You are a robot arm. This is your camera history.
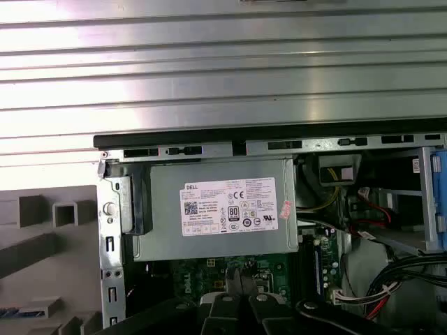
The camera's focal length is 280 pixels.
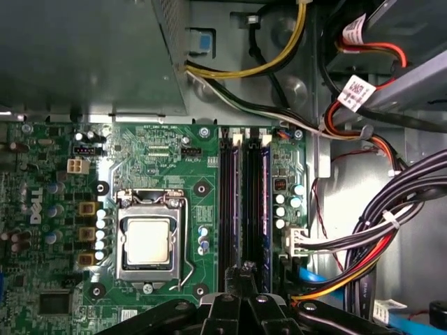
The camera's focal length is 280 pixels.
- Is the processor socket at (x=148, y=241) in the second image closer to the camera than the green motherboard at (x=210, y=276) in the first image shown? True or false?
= True
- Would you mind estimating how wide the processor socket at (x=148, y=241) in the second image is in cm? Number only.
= 3.0
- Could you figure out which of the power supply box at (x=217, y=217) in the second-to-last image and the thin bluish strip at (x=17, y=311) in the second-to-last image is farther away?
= thin bluish strip
